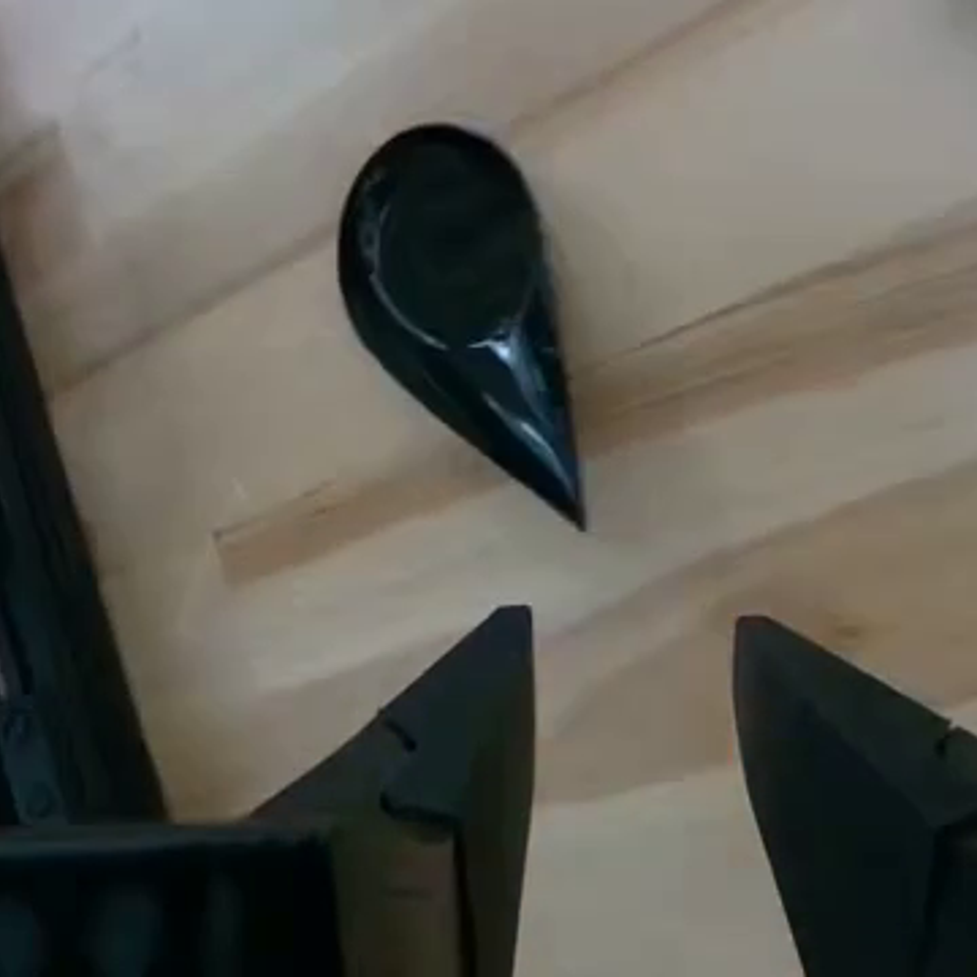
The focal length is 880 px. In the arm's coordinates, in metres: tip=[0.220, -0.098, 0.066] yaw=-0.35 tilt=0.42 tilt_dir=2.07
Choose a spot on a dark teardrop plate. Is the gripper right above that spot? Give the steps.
Dark teardrop plate: at (441, 259)
Going straight down, the gripper lands at: (725, 566)
Error right in the picture ~ -0.058 m
Error up in the picture ~ 0.064 m
Picture right, in the arm's axes = (cos(yaw), sin(yaw)) = (cos(-0.35), sin(-0.35)) = (0.939, -0.343)
Picture up, in the arm's axes = (-sin(yaw), cos(yaw)) = (0.343, 0.939)
Move = error right * picture right + error up * picture up = -0.058 * (0.939, -0.343) + 0.064 * (0.343, 0.939) = (-0.033, 0.080) m
Target = tip + move = (0.220, -0.098) + (-0.033, 0.080) = (0.187, -0.018) m
Distance to move = sqrt((-0.033)**2 + 0.080**2) = 0.087 m
Lined up (within 0.02 m)? 0.087 >= 0.02, so no
